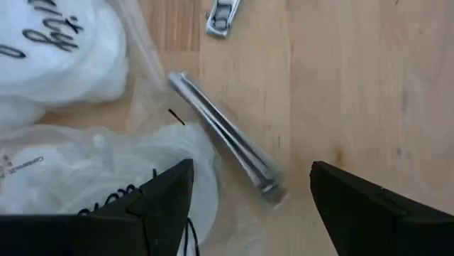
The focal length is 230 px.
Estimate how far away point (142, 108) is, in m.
0.121
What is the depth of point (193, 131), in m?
0.116
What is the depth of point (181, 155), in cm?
11.3
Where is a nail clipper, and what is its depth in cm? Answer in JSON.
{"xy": [223, 13], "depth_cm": 12.0}
